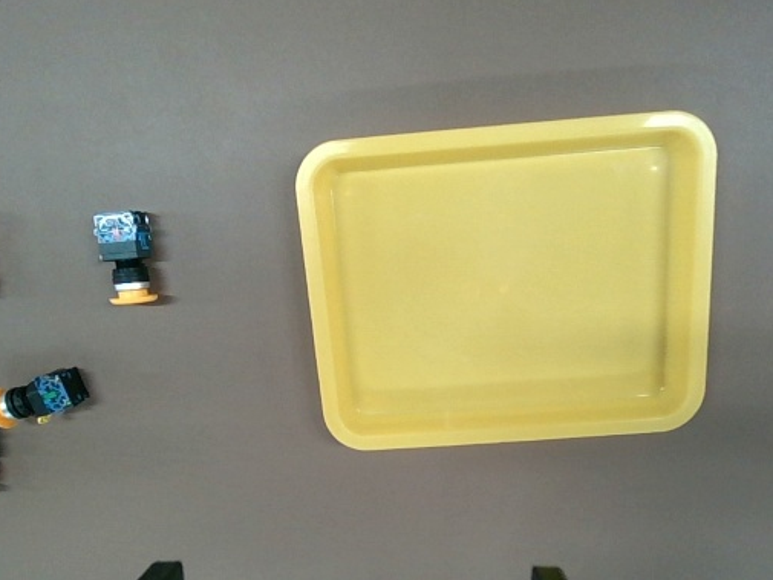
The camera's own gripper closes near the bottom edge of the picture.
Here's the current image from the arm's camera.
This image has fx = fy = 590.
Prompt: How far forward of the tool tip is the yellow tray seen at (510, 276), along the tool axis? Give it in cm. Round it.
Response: 36

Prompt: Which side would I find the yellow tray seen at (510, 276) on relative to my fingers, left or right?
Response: right

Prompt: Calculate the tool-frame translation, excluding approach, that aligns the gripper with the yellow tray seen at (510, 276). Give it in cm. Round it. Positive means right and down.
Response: 11, -9

